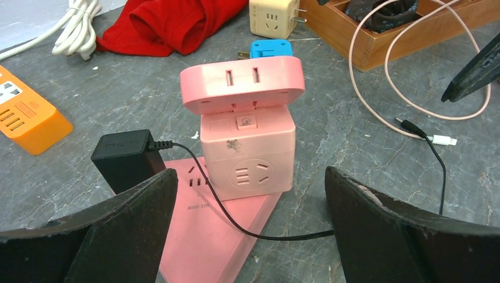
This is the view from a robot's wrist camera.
If you ran a tape measure from the lens to each object, which of the plug near (x=125, y=158) or the adapter near (x=35, y=125) would give the larger reading? Answer: The adapter.
Using a camera frame where z increases straight out from the lens, is the z value of the adapter near (x=35, y=125) smaller than that of the plug near (x=125, y=158)? Answer: No.
Trimming the picture strip by strip from its bottom, does the pink plastic socket block near (x=238, y=92) survive longer than the plug near (x=125, y=158)? Answer: Yes.
If the gripper slid straight sideways into the adapter near (x=35, y=125), which side of the adapter near (x=35, y=125), as the camera sees it, would not take the hit, left or right? Answer: Left.
In which direction, leftward or rightward from the camera, would a sideways sweep of the plug near (x=125, y=158) bring it into contact with the pink plastic socket block near (x=238, y=92)? Answer: Rightward.
If the plug near (x=125, y=158) stays put and the pink plastic socket block near (x=238, y=92) is nudged so they separate, which way is the pink plastic socket block near (x=238, y=92) nudged, left or right, as the camera sees it? Answer: Right.
